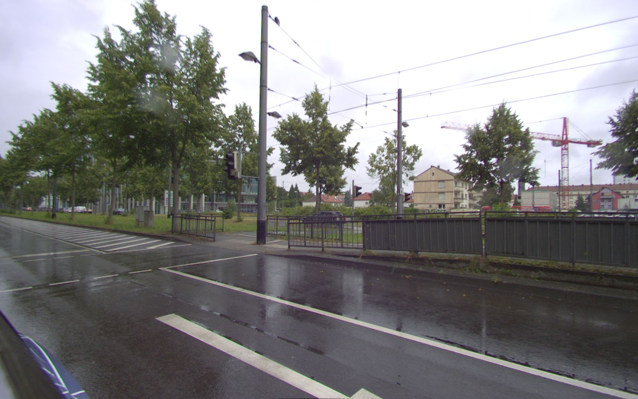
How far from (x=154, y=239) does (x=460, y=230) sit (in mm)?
10004

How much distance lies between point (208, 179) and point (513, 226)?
5076cm

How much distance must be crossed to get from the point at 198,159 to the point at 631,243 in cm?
3729

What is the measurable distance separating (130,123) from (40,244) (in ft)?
22.4

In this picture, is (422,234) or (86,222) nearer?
(422,234)

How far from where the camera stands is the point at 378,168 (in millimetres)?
33747

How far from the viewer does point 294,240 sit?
1042cm

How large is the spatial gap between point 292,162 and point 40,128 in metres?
22.3

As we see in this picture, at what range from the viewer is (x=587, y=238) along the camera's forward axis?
5.59 meters

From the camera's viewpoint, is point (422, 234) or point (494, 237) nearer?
point (494, 237)

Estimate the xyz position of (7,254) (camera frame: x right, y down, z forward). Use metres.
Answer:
(-8.10, 1.44, 8.76)

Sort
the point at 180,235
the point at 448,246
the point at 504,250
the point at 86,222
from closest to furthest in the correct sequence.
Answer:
the point at 504,250
the point at 448,246
the point at 180,235
the point at 86,222

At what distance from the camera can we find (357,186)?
23572 millimetres

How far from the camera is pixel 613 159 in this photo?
23.0m

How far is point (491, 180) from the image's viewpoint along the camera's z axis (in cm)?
2899

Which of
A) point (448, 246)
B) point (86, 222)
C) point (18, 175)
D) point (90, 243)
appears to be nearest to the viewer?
point (448, 246)

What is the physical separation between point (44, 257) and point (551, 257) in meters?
11.0

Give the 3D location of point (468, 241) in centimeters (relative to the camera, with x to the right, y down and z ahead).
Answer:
(318, 87, 681)

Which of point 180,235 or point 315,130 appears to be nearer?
point 180,235

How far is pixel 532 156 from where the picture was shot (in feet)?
92.1

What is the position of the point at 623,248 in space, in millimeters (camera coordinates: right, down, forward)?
(4926, 781, 5276)

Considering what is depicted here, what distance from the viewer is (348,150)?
81.4 feet

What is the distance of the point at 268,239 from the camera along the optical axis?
11319 mm
